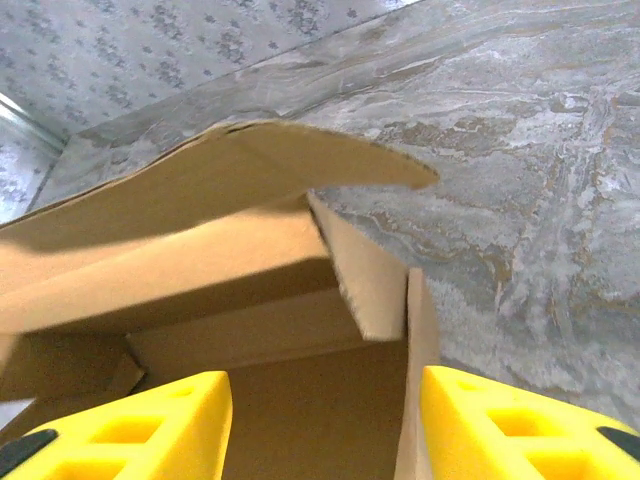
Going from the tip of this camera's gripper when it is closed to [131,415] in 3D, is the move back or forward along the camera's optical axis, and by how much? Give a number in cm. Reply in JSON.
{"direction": "back", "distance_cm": 2.2}

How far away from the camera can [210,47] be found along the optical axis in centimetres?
54.4

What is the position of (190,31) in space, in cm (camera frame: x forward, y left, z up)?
(52.4, 17.7, 28.3)

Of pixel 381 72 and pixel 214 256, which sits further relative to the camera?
pixel 381 72

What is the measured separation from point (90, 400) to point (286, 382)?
16.2cm

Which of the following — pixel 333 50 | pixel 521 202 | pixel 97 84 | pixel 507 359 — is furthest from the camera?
pixel 97 84

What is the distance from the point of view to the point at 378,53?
0.45 metres

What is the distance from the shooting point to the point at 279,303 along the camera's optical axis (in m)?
0.29

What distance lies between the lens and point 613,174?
0.27 metres

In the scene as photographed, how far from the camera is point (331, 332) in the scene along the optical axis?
288 mm

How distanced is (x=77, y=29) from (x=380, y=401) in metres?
0.62

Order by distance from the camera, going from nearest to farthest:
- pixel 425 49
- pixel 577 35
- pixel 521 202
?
pixel 521 202
pixel 577 35
pixel 425 49

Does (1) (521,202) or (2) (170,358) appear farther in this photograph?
(2) (170,358)

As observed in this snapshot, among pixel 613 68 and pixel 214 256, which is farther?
pixel 613 68

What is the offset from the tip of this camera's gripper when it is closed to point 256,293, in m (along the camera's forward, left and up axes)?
(0.168, 0.044, 0.000)

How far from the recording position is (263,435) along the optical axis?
278 mm

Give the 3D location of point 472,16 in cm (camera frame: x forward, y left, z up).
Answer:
(40.5, -15.8, 23.5)

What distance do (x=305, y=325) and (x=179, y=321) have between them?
0.11 metres

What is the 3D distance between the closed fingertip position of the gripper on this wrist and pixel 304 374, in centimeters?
20.8

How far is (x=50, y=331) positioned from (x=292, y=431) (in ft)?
0.62

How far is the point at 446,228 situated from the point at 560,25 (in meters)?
0.22

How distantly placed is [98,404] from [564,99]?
45.2 centimetres

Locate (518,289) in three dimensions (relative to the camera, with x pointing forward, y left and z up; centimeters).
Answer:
(25.9, -13.2, -3.3)

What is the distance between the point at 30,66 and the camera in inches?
23.77

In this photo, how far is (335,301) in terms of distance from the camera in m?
0.28

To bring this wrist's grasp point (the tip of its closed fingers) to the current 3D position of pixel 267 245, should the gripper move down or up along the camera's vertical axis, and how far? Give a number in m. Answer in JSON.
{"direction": "up", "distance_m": 0.033}

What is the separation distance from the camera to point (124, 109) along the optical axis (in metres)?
0.66
